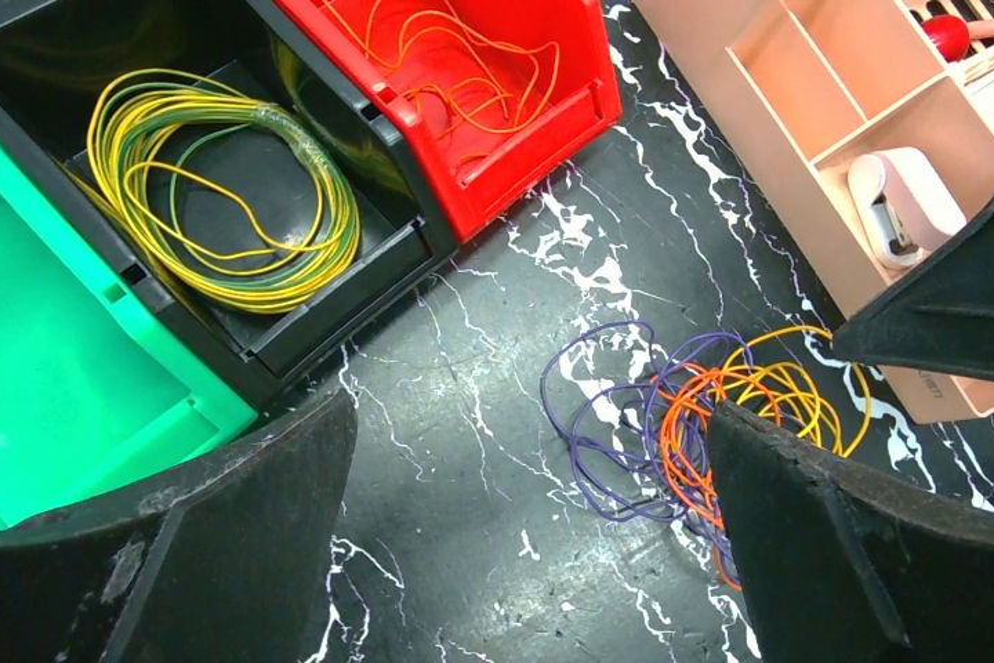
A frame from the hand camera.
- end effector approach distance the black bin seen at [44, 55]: 0.17 m
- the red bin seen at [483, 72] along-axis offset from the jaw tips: 0.26 m
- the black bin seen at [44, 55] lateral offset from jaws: left by 0.21 m
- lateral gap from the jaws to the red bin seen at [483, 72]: left by 0.03 m
